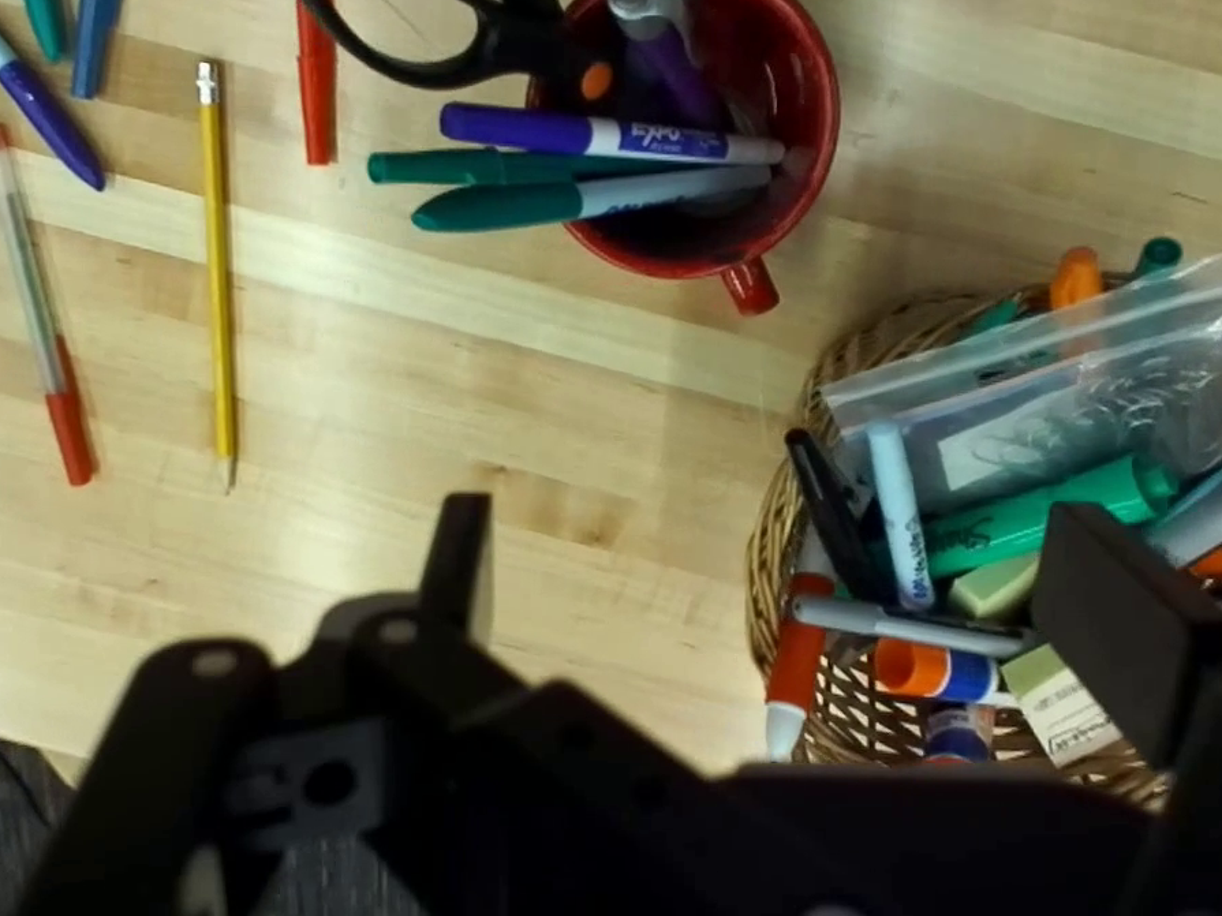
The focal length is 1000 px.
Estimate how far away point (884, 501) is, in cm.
26.7
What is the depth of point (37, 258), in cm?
40.3
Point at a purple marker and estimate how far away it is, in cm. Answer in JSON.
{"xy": [518, 126], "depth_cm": 27.2}
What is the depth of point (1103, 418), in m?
0.265
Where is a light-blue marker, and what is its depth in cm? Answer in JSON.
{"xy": [896, 512], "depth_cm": 26.7}
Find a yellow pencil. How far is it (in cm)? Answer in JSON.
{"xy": [219, 288], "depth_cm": 39.5}
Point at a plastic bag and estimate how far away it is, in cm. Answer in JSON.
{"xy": [1079, 396], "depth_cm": 26.3}
